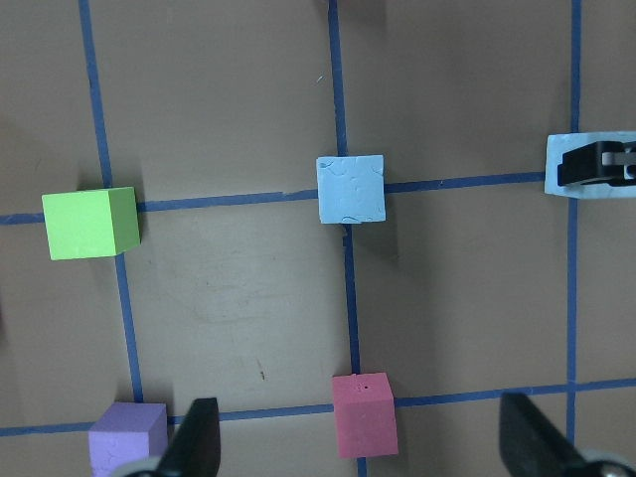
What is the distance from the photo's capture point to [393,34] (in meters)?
0.45

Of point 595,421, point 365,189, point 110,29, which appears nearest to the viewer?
point 365,189

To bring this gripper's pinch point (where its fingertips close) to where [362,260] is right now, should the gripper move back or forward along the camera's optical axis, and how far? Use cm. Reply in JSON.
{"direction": "forward", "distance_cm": 32.5}

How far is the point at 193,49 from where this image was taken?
449 mm

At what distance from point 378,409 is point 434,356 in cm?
9.4

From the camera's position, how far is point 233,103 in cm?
45.8

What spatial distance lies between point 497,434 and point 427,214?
265 millimetres

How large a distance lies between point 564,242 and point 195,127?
1.316 feet

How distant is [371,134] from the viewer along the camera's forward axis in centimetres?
46.5

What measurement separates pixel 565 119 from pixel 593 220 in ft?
0.36

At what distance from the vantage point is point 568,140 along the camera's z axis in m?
0.43

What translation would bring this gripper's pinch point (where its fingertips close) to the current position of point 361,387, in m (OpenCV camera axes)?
(0.030, 0.095, 0.319)

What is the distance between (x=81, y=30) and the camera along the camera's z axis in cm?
44.4

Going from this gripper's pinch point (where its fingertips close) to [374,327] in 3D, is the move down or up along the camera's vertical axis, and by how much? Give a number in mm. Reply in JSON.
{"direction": "down", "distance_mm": 36}

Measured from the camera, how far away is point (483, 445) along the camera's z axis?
520 millimetres

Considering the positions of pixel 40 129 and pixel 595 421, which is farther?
pixel 595 421

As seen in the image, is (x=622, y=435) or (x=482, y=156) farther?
(x=622, y=435)

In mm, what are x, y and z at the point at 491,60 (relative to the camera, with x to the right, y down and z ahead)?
(169, -179, 457)

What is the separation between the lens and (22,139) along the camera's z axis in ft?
1.50

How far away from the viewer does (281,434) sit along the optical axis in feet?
1.68

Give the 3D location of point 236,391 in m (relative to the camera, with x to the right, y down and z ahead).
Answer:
(-0.093, 0.165, 0.505)

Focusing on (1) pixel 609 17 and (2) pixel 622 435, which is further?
(2) pixel 622 435

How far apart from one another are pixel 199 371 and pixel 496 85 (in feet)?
1.41

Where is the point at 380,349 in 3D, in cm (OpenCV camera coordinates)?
(6.5, 11.8, 50.0)

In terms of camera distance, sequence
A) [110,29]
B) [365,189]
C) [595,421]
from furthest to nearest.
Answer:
[595,421]
[110,29]
[365,189]

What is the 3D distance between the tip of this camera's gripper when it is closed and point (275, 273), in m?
0.33

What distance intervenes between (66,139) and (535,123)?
1.549ft
